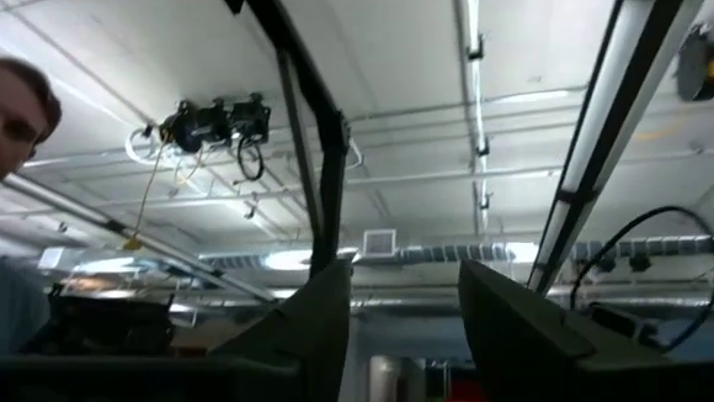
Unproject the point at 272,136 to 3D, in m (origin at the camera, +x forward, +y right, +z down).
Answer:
(3.076, -0.647, -0.496)

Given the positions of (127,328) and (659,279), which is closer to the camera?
(127,328)

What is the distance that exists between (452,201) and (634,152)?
1475 mm

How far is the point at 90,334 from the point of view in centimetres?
177.6

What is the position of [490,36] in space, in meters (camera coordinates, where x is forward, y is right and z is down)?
(2.123, 0.717, -0.881)

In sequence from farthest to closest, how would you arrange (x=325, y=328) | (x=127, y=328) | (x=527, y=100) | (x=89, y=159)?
(x=89, y=159) > (x=527, y=100) > (x=127, y=328) > (x=325, y=328)

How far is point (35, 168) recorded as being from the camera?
12.372ft

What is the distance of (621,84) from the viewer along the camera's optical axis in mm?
1233

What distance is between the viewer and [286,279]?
16.871 ft

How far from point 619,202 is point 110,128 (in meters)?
4.219

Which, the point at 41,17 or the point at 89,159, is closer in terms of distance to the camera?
the point at 41,17

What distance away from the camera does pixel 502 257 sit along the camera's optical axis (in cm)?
397.0

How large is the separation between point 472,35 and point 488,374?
7.494 feet

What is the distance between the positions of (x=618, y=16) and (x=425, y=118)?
1.757 metres

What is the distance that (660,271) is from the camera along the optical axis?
4.075 m

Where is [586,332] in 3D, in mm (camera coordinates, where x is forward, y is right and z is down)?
(64, 38, 22)

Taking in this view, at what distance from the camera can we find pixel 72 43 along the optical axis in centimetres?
236.6

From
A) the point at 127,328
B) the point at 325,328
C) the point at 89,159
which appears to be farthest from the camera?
the point at 89,159

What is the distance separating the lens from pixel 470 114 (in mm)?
2690

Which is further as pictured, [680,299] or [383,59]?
[680,299]

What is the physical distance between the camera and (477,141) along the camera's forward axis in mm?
2912

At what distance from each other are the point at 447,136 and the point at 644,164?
1.444m

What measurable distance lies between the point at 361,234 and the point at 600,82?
3376mm
